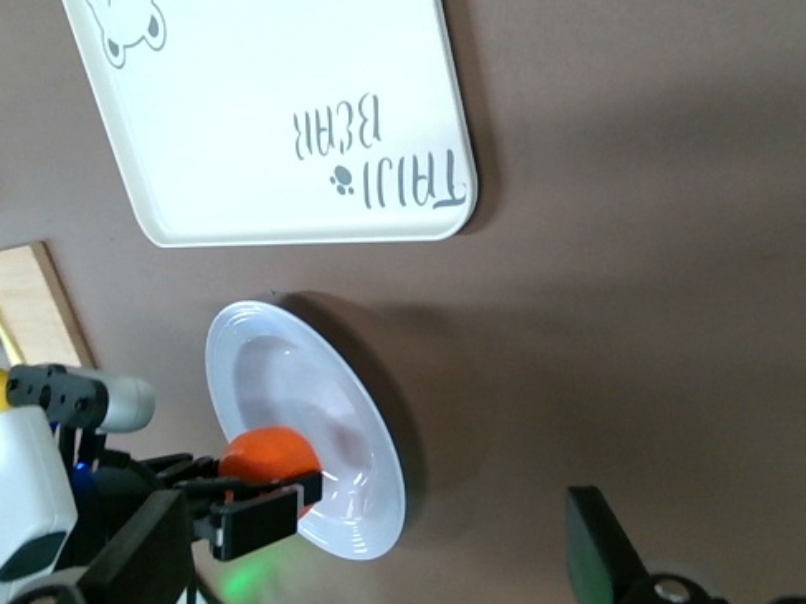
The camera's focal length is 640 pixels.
(1) Sweeping sideways from the photo's centre, which direction gets you to the tray at pixel (255, 10) before you hit the edge, left or right?
Options: left | right
Solution: left
(2) If you faced the camera, which of your ears, left or right, would be farther from the tray at pixel (255, 10)?
Options: left | right
Solution: left
